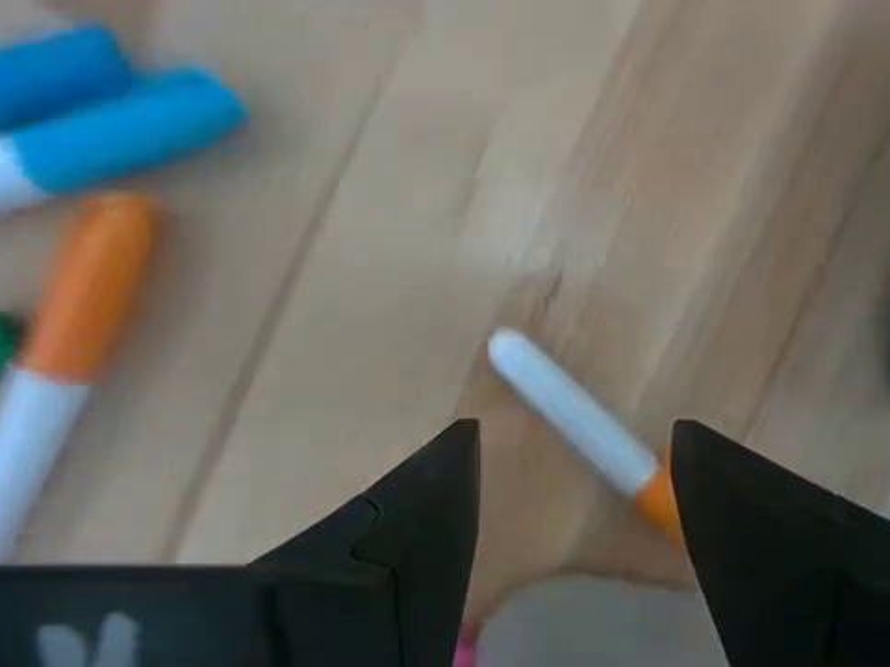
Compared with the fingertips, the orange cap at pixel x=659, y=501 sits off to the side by 2.4 cm right.
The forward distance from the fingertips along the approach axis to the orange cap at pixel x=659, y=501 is 2.8 cm.
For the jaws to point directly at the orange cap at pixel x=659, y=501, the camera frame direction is down.
